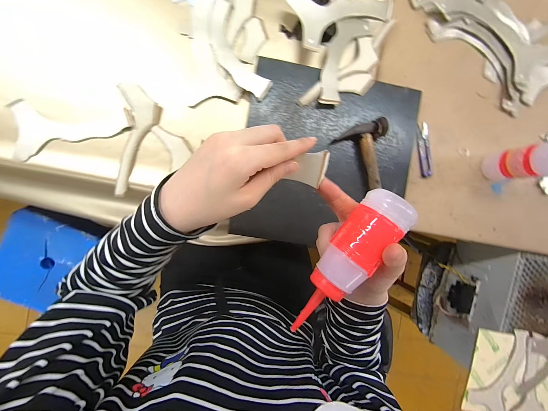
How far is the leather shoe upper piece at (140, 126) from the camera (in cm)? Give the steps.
Opposite edges: (124, 83), (121, 197)
Actual size ~ 19.3 cm
Size in pixels = sqrt((124 - 121)**2 + (197 - 83)**2) = 114 px
Focal length ~ 230 px
Depth = focal length * actual size / size in pixels = 230 * 19.3 / 114 = 38.9 cm
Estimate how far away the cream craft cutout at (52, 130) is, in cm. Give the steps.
Opposite edges: (17, 134), (133, 120)
Actual size ~ 19.3 cm
Size in pixels = sqrt((133 - 17)**2 + (134 - 120)**2) = 117 px
Depth = focal length * actual size / size in pixels = 230 * 19.3 / 117 = 37.9 cm
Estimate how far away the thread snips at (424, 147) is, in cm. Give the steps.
Opposite edges: (421, 122), (427, 178)
Actual size ~ 10.5 cm
Size in pixels = sqrt((427 - 421)**2 + (178 - 122)**2) = 56 px
Depth = focal length * actual size / size in pixels = 230 * 10.5 / 56 = 43.1 cm
